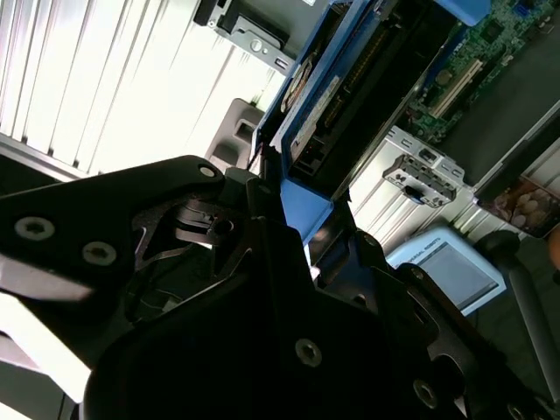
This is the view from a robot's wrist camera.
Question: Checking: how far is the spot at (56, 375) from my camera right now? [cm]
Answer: 6.4 cm

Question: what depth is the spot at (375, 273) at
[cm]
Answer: 10.1 cm

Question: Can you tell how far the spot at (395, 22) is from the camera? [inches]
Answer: 4.6 in

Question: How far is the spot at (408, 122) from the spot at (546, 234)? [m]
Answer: 0.358 m

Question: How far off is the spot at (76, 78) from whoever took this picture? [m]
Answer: 0.484 m

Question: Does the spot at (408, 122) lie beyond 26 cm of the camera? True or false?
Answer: True

